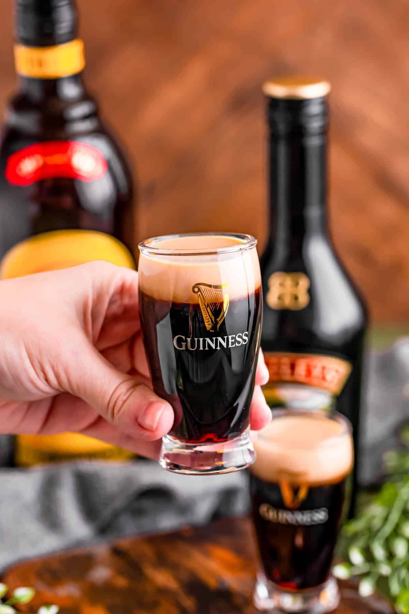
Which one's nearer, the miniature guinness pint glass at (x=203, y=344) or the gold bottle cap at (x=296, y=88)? The miniature guinness pint glass
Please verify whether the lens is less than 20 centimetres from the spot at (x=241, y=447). No
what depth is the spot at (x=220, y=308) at 40.7 centimetres
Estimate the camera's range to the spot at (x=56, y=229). 61.6 centimetres
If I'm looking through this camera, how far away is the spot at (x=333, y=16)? 71.4 centimetres
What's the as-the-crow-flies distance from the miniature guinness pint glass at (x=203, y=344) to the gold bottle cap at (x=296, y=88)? 18.4 centimetres
